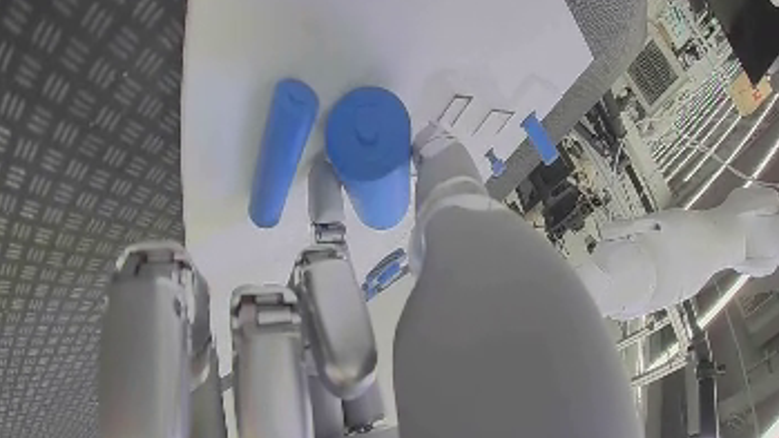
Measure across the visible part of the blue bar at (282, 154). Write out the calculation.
Physical size ≈ 4.9 cm
Opposite edges: (263, 227), (301, 82)
Size in pixels = √((301 − 263)² + (227 − 82)²) = 150 px
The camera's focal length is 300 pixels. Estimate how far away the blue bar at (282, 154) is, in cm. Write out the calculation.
Distance = focal length × physical size / size in pixels = 300 × 4.9 / 150 = 9.8 cm
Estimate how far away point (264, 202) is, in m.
0.103
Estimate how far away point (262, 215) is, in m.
0.107
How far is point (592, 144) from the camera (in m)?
0.682
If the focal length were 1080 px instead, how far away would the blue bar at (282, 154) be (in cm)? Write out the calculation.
Distance = focal length × physical size / size in pixels = 1080 × 4.9 / 150 = 35.3 cm
